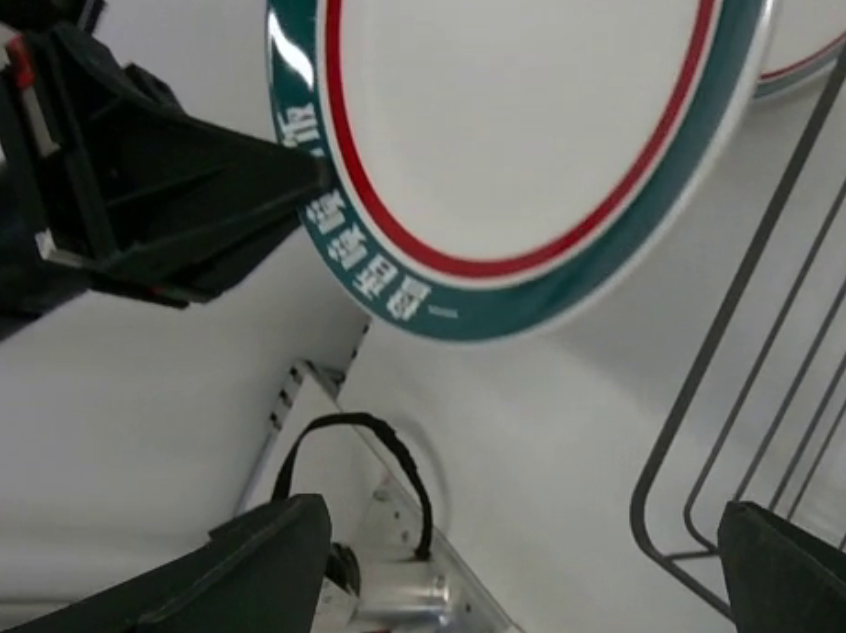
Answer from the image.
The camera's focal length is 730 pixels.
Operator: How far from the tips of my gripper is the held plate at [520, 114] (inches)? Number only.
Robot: 5.0
